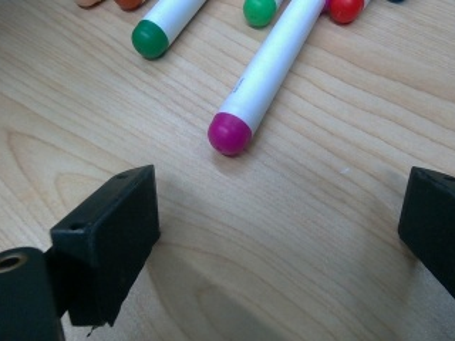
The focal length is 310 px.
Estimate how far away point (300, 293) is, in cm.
9.4
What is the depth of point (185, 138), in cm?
12.0
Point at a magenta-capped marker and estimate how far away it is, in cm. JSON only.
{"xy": [260, 78], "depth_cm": 11.6}
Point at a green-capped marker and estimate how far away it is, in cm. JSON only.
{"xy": [162, 26], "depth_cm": 13.1}
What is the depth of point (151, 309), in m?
0.092
